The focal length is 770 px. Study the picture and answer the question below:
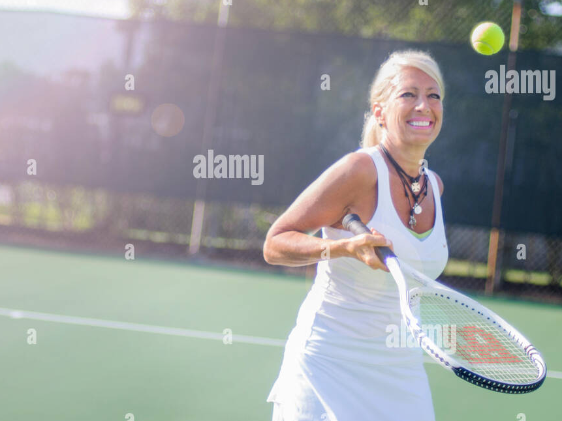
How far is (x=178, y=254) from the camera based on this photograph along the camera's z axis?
31.9 feet

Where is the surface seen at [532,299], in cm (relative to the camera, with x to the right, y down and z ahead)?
(287, 102, 905)

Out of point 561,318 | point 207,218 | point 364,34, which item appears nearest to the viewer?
point 561,318

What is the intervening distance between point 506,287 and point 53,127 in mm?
5915

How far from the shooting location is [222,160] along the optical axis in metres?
9.47

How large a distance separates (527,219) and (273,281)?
9.85ft

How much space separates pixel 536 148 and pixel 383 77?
6826mm

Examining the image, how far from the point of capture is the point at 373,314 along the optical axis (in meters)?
2.46

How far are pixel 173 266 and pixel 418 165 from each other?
666 centimetres

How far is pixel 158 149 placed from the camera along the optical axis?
956cm

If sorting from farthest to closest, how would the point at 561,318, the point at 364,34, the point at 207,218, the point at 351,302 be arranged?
the point at 364,34 → the point at 207,218 → the point at 561,318 → the point at 351,302

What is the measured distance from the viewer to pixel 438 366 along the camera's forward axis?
5.46 m

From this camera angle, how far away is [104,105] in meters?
9.70

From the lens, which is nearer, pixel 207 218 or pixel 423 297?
pixel 423 297

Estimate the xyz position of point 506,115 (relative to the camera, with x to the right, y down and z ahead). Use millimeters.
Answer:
(2580, -1090, 9017)

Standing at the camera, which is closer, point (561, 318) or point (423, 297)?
point (423, 297)

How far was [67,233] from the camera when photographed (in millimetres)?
9979

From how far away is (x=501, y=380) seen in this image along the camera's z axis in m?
2.48

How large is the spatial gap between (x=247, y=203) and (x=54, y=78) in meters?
3.00

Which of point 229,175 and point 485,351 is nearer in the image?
point 485,351

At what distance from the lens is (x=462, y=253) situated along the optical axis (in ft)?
34.1

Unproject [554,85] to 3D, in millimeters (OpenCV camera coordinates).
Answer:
(3139, -1440, 9089)

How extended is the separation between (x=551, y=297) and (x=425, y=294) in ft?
23.6
